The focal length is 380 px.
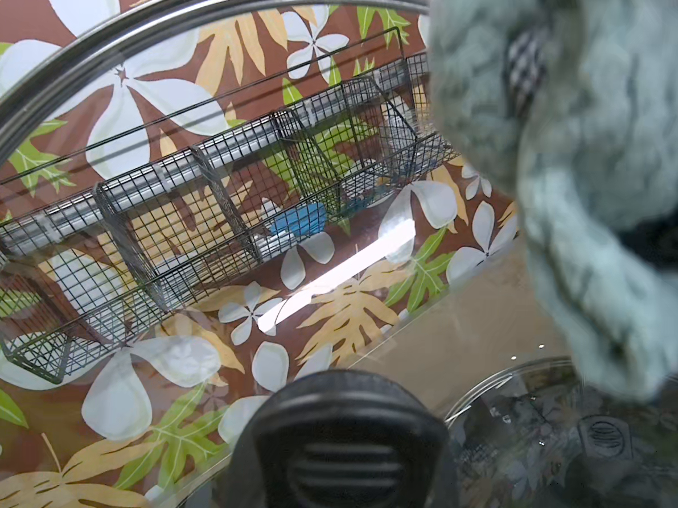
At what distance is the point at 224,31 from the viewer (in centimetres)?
48.9

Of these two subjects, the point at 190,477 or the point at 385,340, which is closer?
the point at 190,477

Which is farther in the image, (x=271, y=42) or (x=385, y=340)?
(x=385, y=340)

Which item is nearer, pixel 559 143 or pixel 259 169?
pixel 559 143

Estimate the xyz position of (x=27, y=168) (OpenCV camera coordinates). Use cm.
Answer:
(-34.1, -8.7, 43.1)

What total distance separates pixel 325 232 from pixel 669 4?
57.1 cm

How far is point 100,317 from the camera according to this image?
0.499 meters

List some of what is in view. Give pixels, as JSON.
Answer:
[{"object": "wire basket", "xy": [185, 211]}, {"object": "black handle", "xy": [341, 465]}]

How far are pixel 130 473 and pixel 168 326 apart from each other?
22.3 cm

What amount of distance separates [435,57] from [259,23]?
504mm

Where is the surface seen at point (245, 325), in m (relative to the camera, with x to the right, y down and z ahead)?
(-0.146, 0.105, 0.599)

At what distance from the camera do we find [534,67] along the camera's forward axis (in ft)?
0.238

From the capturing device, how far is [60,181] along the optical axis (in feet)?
1.466

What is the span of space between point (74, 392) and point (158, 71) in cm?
39.9

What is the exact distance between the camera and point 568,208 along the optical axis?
0.073 metres

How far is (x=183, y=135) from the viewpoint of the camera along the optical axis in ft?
1.624

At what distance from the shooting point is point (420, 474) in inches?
2.88

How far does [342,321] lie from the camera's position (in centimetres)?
68.6
